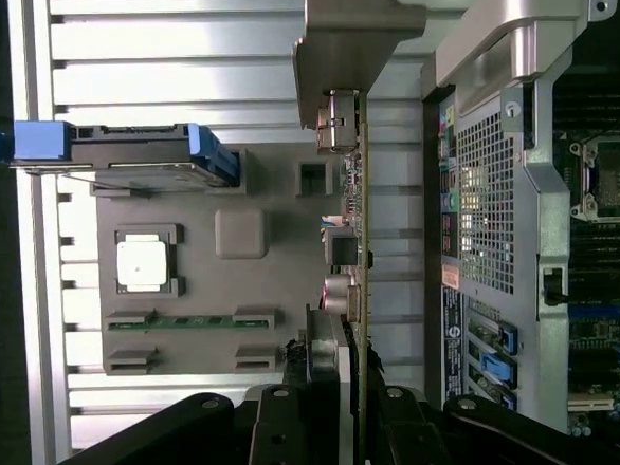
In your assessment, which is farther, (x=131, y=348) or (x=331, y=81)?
(x=131, y=348)

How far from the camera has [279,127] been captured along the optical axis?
14.92 inches

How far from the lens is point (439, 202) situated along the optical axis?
14.34 inches

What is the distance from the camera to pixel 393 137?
37.9 centimetres

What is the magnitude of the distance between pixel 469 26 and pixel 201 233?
0.261 m

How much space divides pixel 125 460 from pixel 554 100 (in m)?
0.407

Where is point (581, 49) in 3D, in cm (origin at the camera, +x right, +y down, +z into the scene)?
(20.3, -13.7, 30.9)

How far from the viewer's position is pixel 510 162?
0.796 feet

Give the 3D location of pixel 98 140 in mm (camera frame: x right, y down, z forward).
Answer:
(-113, -50, 223)

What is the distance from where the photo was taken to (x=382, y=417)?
0.097 metres

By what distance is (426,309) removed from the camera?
0.369m

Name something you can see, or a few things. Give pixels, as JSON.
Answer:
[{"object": "gpu", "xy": [359, 253]}]

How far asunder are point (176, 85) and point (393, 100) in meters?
0.197

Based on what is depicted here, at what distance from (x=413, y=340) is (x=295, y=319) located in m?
0.111

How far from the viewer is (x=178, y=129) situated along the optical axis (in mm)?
224

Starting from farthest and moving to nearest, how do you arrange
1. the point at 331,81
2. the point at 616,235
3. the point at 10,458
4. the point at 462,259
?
the point at 10,458
the point at 616,235
the point at 462,259
the point at 331,81

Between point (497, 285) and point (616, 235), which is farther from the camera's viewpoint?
point (616, 235)

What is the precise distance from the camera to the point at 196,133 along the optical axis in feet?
0.699
